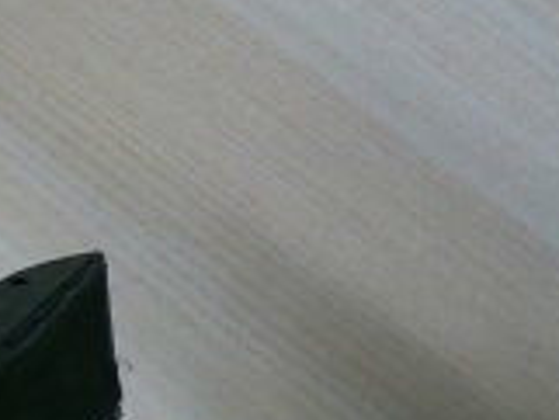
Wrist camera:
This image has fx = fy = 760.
Prompt: Tell me if the spot at x=19, y=137 is beyond 0.2 metres from the camera.
Response: no

Prompt: Tell me if the spot at x=189, y=150 is beyond 0.1 metres from the camera.
Response: yes

Prompt: Tell me if the spot at x=536, y=220 is beyond 0.2 metres from the camera.
Response: no

Prompt: Tell me if the spot at x=328, y=307 is beyond 0.06 metres from the camera.
Response: yes

